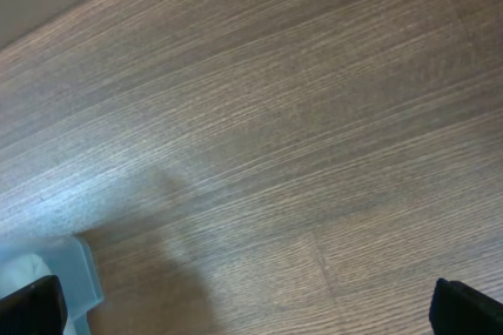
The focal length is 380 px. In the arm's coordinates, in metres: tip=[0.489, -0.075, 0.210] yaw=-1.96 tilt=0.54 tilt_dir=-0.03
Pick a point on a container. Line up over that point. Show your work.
Container: at (0, 267)
Spot straight below the gripper: (314, 219)
Offset right in the image ≈ -0.203 m
Offset up in the image ≈ -0.029 m
Image right, in the arm's axes = (cos(yaw), sin(yaw)) = (cos(-1.96), sin(-1.96)) = (-0.379, -0.925)
Image up, in the arm's axes = (-sin(yaw), cos(yaw)) = (0.925, -0.379)
Move = offset right * image right + offset up * image up = -0.203 * (-0.379, -0.925) + (-0.029) * (0.925, -0.379) = (0.050, 0.199) m
Target = tip + move = (0.489, -0.075) + (0.050, 0.199) = (0.539, 0.124) m
Length of the move = sqrt(0.050^2 + 0.199^2) = 0.205 m
Lined up before the move (within 0.02 m)? 0.205 >= 0.02, so no
